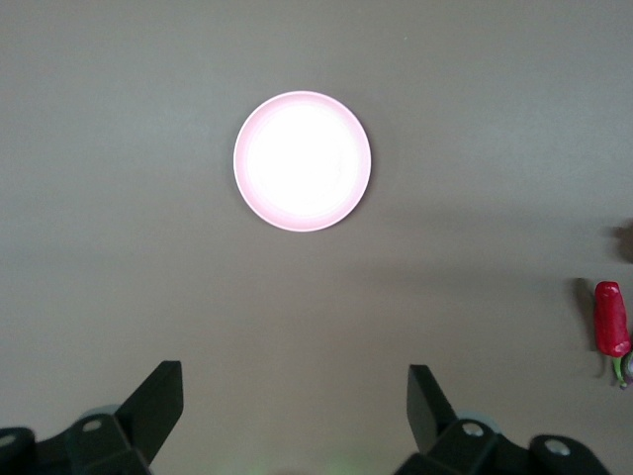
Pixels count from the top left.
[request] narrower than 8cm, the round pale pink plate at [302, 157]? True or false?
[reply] False
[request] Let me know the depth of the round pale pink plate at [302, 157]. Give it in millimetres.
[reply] ~571mm
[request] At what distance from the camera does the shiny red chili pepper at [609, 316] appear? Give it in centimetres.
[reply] ~56.6cm
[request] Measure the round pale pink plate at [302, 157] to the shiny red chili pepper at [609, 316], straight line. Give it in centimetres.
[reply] ~51.6cm
